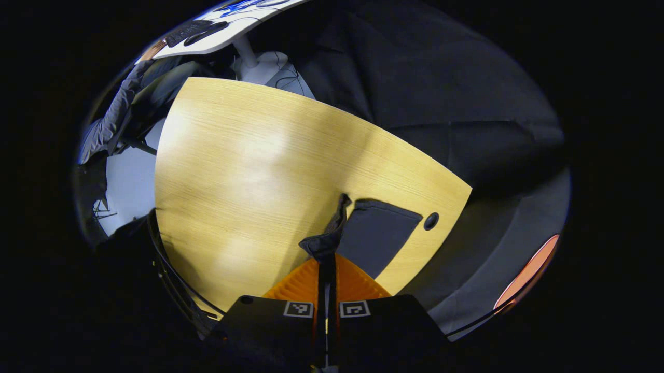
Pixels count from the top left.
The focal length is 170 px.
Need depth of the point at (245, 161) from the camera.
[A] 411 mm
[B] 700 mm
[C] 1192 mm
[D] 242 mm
D
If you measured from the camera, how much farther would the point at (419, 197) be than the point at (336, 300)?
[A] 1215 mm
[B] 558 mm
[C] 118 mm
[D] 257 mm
D
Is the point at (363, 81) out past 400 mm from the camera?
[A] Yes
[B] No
A
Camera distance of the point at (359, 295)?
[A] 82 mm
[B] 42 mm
A
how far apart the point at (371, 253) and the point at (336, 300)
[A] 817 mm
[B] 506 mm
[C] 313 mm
C
